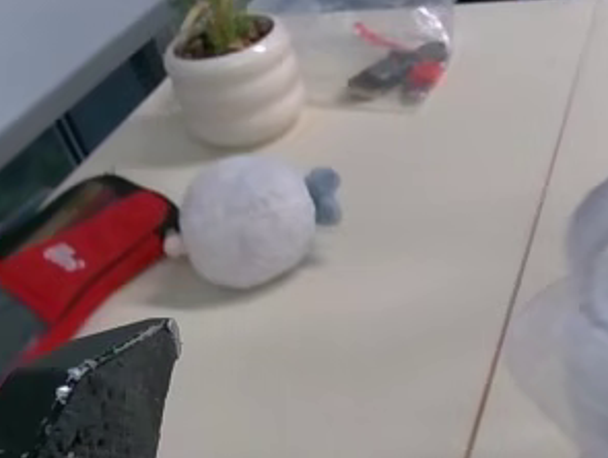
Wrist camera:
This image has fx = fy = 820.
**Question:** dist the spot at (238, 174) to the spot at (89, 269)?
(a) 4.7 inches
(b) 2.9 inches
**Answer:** (a) 4.7 inches

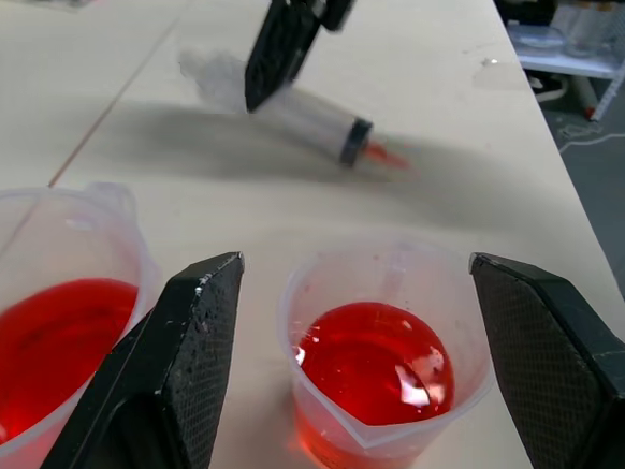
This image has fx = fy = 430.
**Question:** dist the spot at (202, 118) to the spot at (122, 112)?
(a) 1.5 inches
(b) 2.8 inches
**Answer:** (b) 2.8 inches

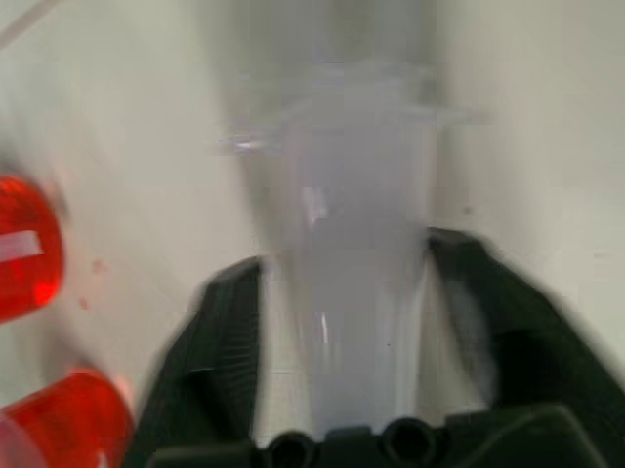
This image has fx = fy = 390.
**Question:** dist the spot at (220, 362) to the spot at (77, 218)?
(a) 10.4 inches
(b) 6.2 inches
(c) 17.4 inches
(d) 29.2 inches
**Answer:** (b) 6.2 inches

